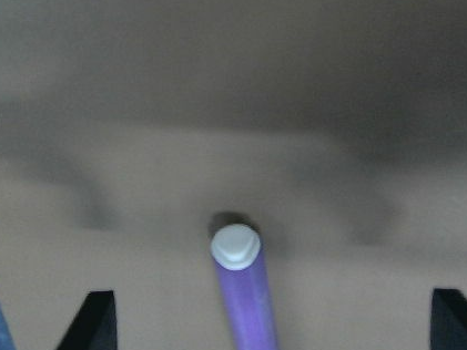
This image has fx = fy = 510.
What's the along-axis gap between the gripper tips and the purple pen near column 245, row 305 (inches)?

0.3

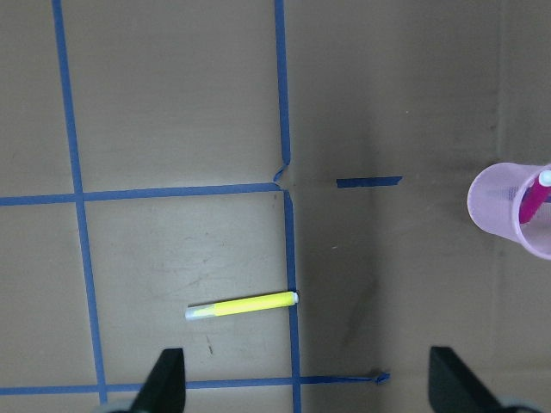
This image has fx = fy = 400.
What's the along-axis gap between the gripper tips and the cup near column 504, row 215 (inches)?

8.6

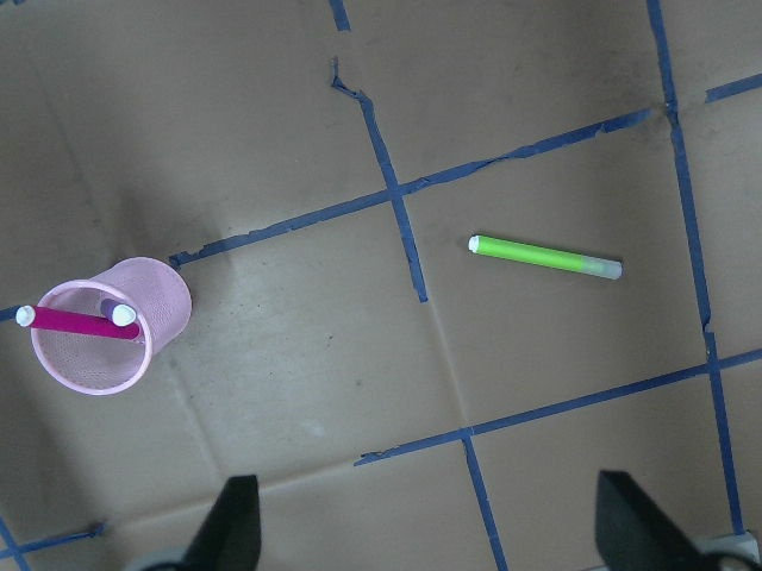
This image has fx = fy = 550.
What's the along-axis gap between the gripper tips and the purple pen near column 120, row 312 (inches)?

9.0

